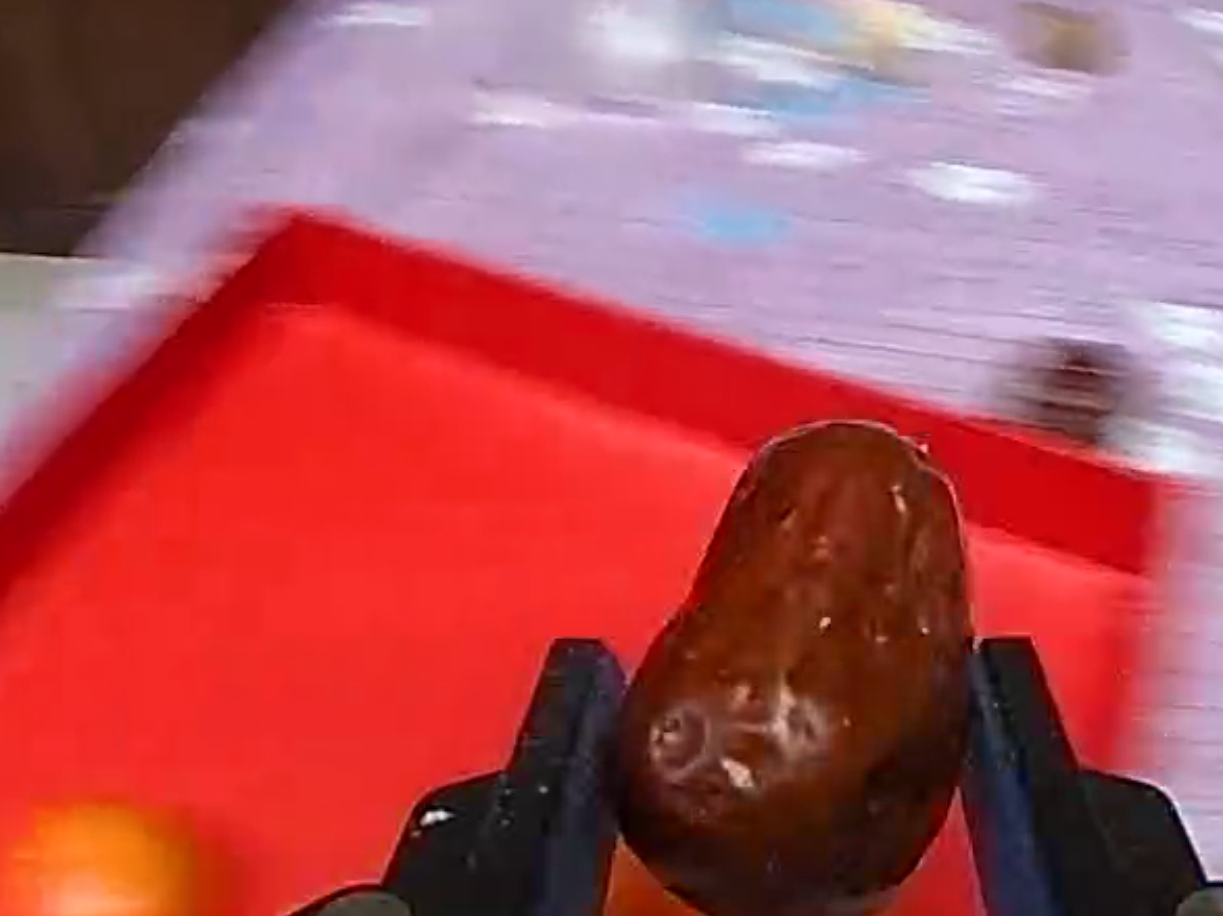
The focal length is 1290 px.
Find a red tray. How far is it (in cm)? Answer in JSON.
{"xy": [299, 522], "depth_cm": 27.1}
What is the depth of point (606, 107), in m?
0.427
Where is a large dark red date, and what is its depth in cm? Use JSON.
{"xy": [804, 683], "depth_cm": 10.1}
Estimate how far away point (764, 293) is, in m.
0.358
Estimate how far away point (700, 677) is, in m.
0.103
